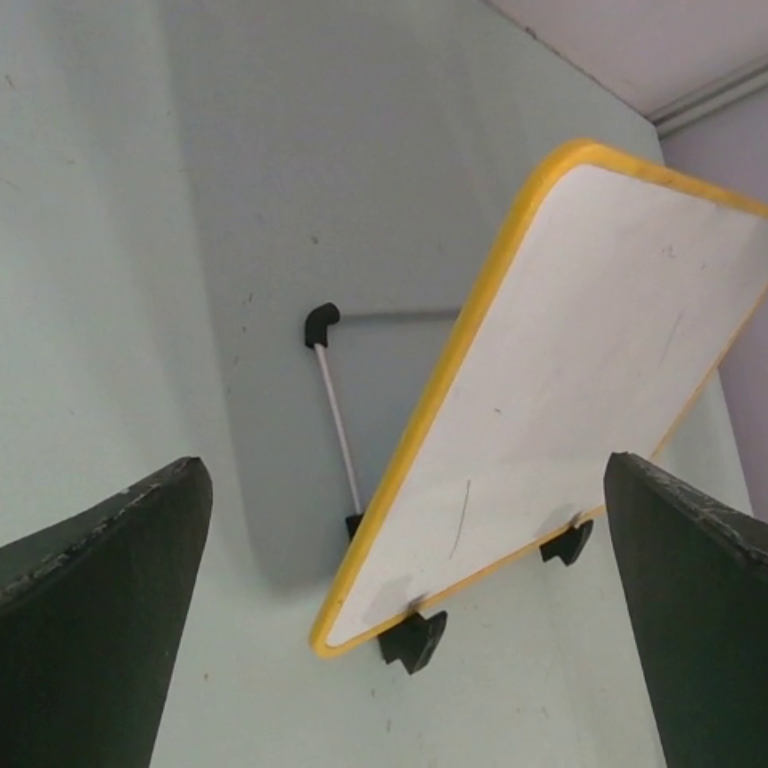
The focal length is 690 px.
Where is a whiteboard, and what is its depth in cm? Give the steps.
Position in the image: (636, 260)
Opposite edges: (383, 631), (686, 177)
Apparent size = √((686 - 383)² + (631 - 177)²) = 546 px
Actual size ≈ 21.5 cm
Distance = focal length · actual size / apparent size = 690 · 21.5 / 546 = 27.2 cm
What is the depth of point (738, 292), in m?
0.371
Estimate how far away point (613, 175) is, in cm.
20.0
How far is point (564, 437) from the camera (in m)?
0.313
